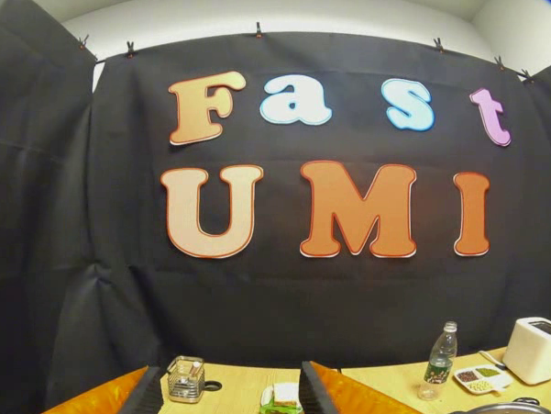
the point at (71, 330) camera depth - 61.0 centimeters.
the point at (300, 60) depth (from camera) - 87.9 centimeters.
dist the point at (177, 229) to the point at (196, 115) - 42.0 centimeters.
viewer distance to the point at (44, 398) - 42.2 centimeters.
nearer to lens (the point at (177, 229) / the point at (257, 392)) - The point at (257, 392).
